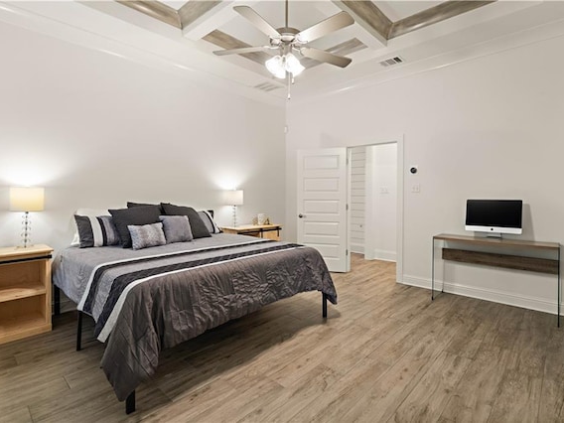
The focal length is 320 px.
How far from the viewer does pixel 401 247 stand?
4549 mm

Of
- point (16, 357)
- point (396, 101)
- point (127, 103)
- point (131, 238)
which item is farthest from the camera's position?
point (396, 101)

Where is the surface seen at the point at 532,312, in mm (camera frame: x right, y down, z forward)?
(2698, 1086, 3489)

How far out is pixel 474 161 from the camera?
155 inches

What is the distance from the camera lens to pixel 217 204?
494cm

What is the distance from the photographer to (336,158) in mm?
5151

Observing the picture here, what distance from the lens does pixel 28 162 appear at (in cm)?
315

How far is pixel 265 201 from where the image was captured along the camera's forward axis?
225 inches

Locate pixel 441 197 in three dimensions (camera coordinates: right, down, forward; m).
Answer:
(2.08, -0.19, 4.20)

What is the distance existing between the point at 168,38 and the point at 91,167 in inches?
67.0

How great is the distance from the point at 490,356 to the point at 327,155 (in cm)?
351

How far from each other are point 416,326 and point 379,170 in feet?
12.7

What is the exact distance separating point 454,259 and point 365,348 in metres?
2.09

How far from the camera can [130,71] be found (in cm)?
387

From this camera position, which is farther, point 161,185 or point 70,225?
point 161,185

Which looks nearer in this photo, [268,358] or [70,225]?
[268,358]

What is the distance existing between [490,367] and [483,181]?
232 cm

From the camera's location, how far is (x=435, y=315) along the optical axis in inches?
133

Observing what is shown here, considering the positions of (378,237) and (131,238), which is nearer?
(131,238)

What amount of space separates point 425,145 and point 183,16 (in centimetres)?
334

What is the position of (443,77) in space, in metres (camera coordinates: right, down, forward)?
(2.07, -1.71, 4.13)

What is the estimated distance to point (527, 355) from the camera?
253 centimetres

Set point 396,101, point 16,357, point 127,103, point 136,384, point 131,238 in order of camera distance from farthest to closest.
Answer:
1. point 396,101
2. point 127,103
3. point 131,238
4. point 16,357
5. point 136,384
